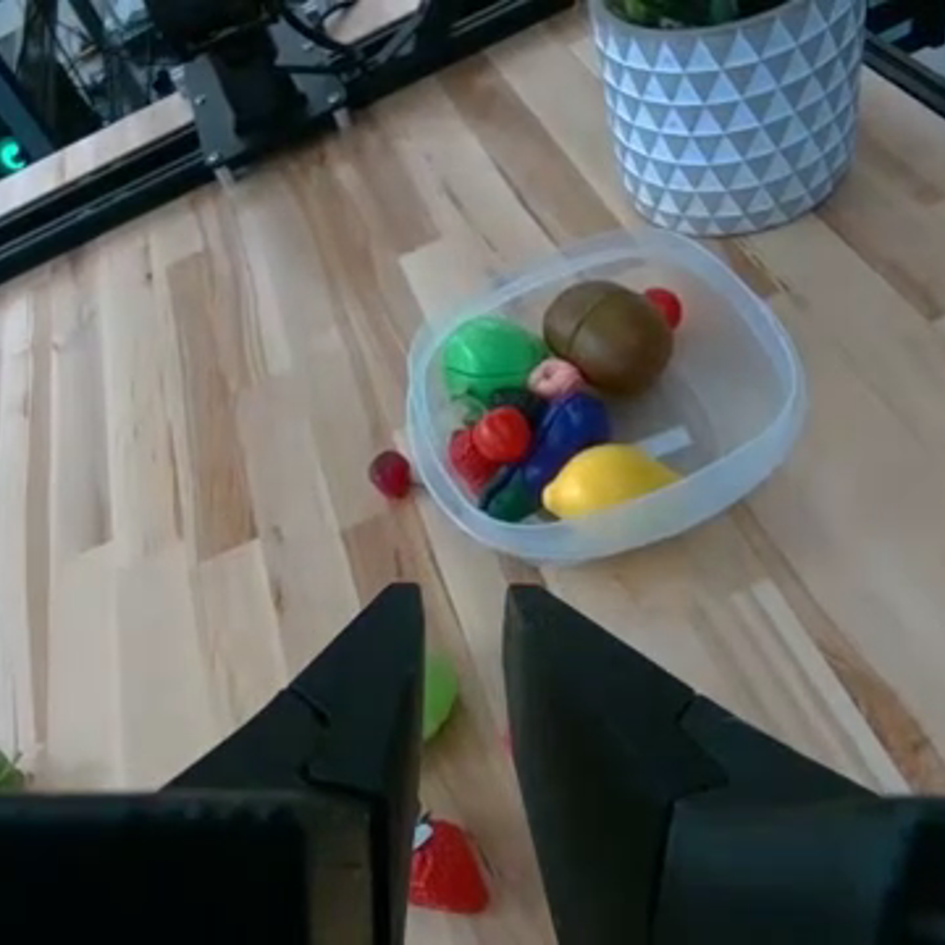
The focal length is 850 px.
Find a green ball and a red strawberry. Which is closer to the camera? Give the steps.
Green ball: pixel (489, 355), depth ~ 41.7 cm
Red strawberry: pixel (450, 883), depth ~ 31.0 cm
Comparison: 31.0 < 41.7
Closer to the camera: red strawberry
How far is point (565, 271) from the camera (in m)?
0.50
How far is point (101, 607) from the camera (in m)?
0.47
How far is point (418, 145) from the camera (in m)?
0.63
